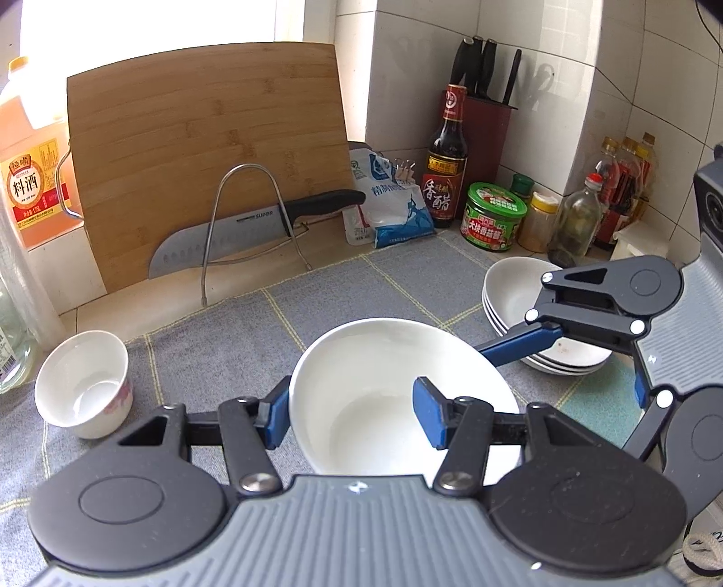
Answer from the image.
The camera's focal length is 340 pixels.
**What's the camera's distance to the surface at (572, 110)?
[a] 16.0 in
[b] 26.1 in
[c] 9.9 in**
[a]

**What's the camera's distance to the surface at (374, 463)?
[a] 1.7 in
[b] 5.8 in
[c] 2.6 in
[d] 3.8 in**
[b]

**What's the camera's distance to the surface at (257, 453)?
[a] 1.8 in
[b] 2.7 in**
[b]

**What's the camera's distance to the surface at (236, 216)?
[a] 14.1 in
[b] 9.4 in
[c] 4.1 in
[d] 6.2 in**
[a]

